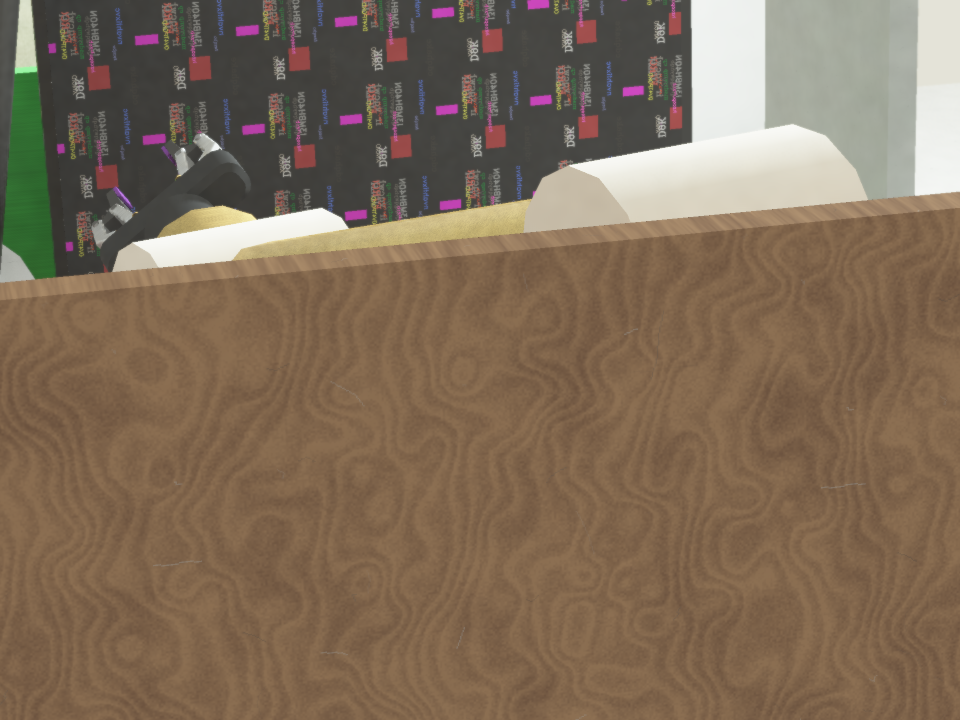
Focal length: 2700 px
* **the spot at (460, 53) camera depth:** 2.0 meters
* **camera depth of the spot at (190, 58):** 2.0 meters
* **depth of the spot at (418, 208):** 2.1 meters
